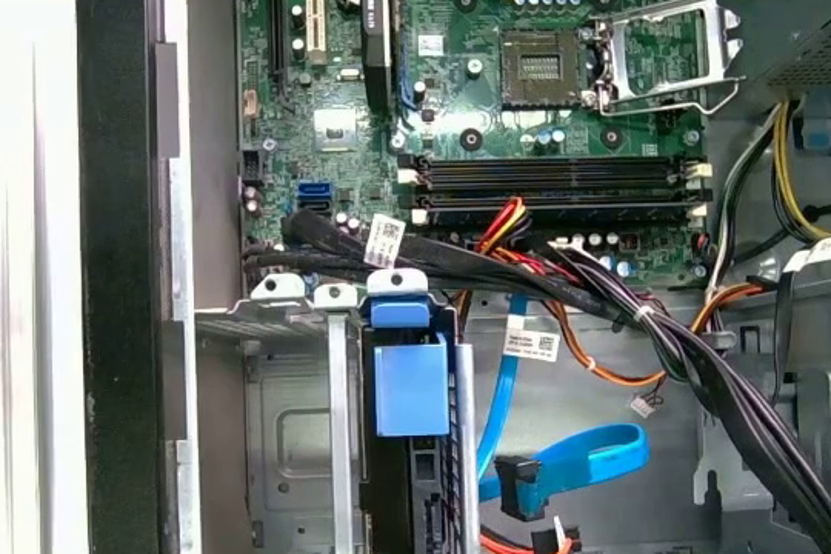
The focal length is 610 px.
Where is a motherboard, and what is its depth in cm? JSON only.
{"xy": [417, 102], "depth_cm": 31.9}
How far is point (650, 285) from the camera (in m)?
0.32
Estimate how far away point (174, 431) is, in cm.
16.2
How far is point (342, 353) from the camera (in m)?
0.18
